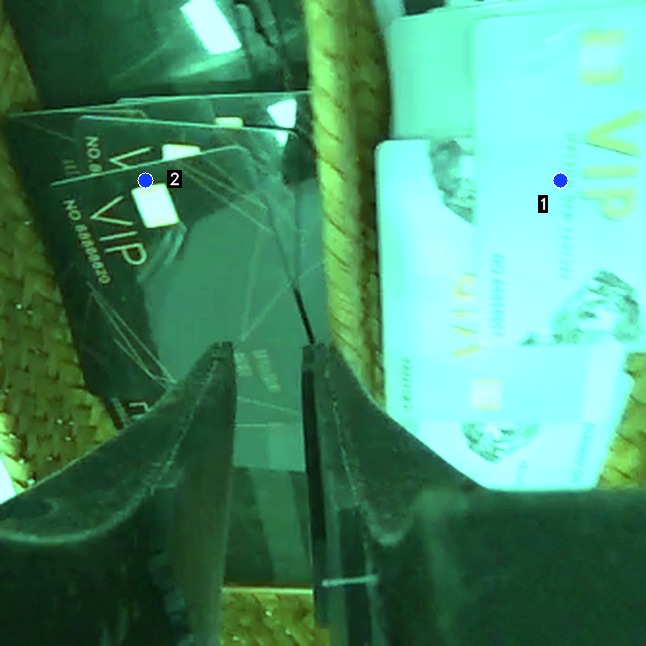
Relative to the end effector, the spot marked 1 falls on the right.
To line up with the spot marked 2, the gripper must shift left.
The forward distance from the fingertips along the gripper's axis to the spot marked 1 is 1.8 in.
